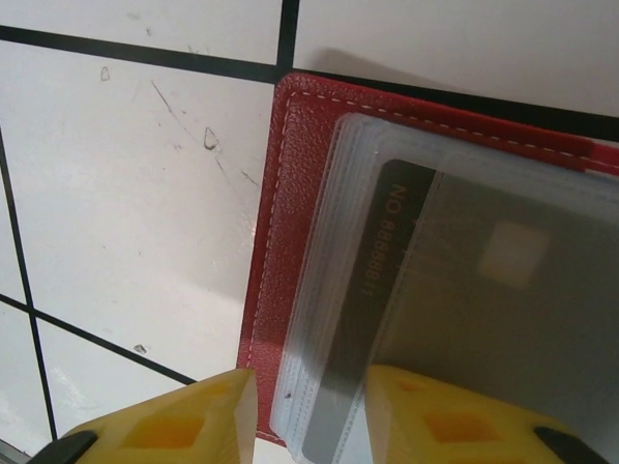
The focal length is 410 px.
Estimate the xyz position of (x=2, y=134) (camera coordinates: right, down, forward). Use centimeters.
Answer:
(-9.9, -3.2, 13.0)

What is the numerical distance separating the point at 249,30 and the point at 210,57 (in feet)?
0.039

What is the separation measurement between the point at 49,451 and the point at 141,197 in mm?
72

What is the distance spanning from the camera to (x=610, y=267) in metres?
0.066

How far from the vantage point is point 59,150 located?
123 millimetres

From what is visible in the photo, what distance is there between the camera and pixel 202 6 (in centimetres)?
9.1

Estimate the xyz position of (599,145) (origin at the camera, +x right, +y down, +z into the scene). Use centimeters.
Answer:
(5.0, -1.5, 7.0)

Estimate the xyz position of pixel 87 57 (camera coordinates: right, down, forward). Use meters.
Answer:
(-0.059, -0.046, 0.107)

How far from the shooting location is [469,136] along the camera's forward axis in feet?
0.244

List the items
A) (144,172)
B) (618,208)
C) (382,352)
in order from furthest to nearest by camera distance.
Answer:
(144,172) > (382,352) > (618,208)

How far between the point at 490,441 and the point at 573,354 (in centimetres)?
2.5

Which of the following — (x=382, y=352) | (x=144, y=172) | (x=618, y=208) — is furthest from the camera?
(x=144, y=172)

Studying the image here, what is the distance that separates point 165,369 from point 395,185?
10.7cm

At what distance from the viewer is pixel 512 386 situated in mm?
79

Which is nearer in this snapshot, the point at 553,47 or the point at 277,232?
the point at 553,47

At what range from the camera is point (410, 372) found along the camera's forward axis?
83 millimetres

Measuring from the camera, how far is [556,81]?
7.2cm

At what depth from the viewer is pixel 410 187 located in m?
0.075

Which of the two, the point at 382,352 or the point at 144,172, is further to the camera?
the point at 144,172

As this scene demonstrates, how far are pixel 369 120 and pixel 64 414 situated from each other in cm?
18.6

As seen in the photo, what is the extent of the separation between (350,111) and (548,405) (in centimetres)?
6.9

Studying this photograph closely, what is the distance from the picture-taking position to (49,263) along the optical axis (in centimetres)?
14.4
